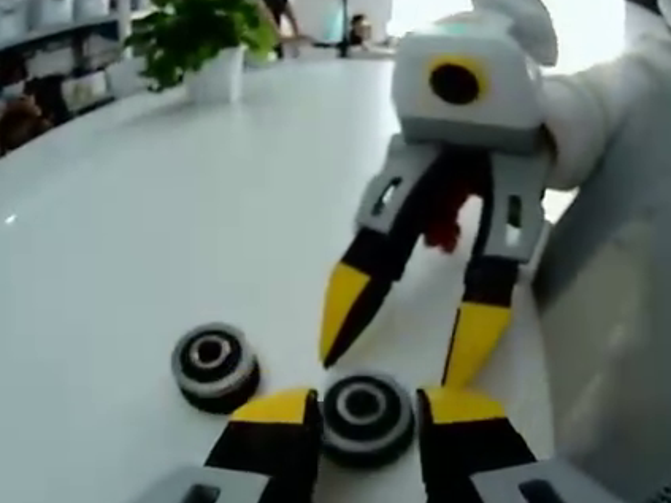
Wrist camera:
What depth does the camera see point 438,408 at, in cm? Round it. 9 cm
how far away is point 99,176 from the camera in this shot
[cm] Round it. 37 cm
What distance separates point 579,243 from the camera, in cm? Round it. 19 cm
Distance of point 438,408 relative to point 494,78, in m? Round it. 0.13 m
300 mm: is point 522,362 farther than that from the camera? no
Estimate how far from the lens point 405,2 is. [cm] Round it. 377 cm
